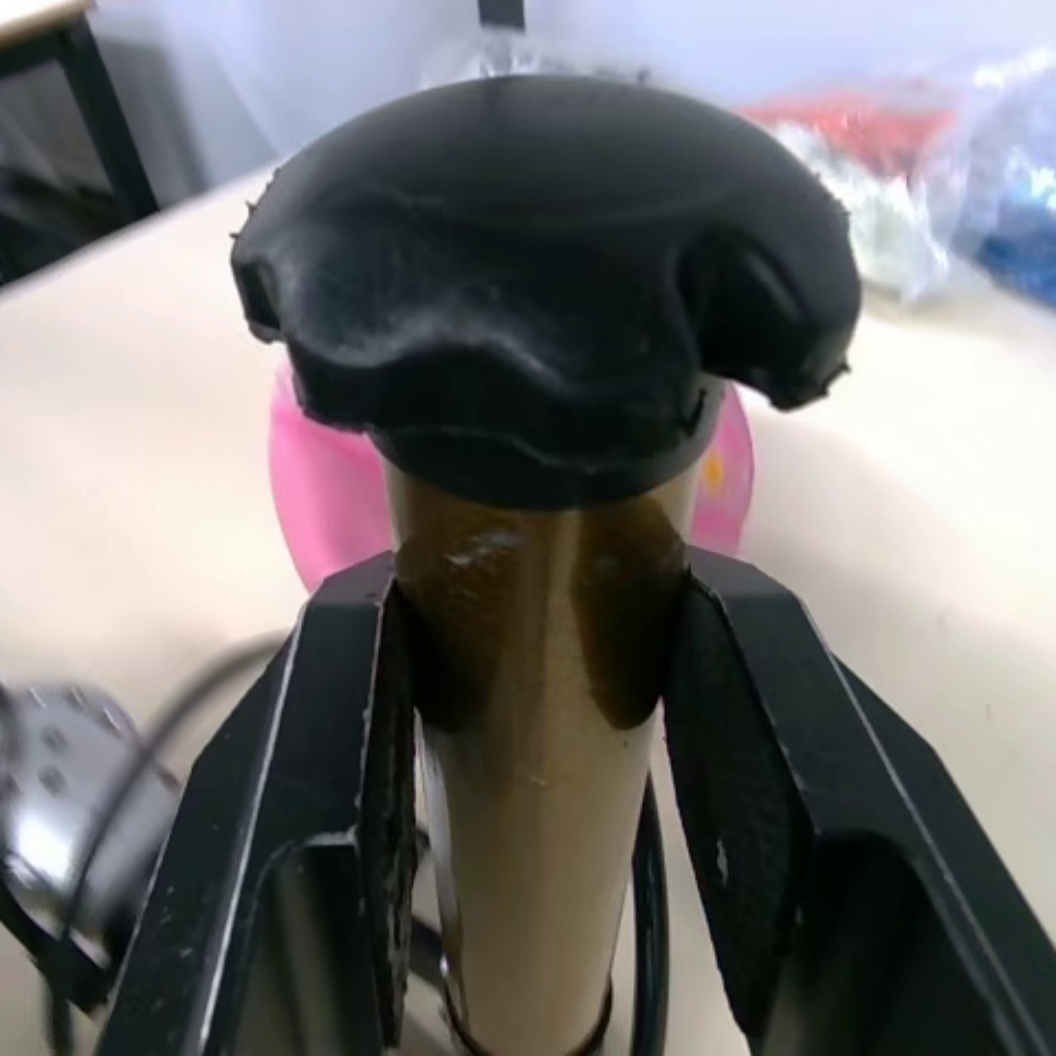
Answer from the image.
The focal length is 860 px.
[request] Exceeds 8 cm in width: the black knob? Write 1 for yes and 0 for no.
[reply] 0
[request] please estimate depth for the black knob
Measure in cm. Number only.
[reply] 5.8
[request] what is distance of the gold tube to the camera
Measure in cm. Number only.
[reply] 7.4
